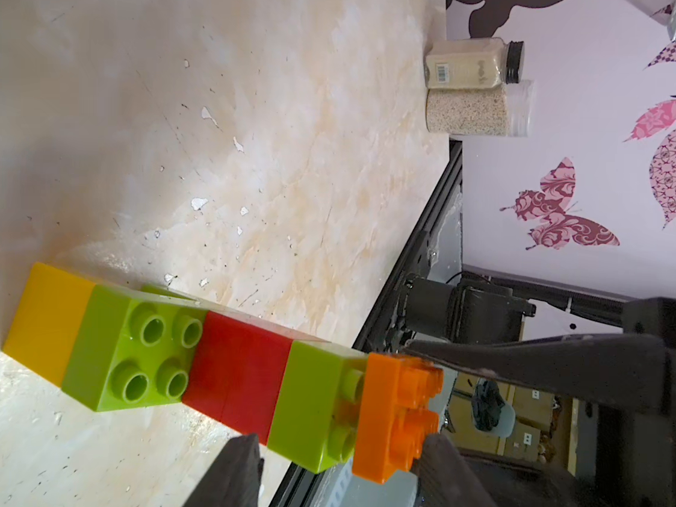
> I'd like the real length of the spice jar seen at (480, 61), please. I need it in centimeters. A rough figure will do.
10 centimeters
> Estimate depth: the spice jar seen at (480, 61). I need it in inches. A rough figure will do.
18 inches
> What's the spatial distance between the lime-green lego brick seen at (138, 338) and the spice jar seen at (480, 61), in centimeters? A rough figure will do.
45 centimeters
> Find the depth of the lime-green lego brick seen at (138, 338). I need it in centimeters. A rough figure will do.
12 centimeters
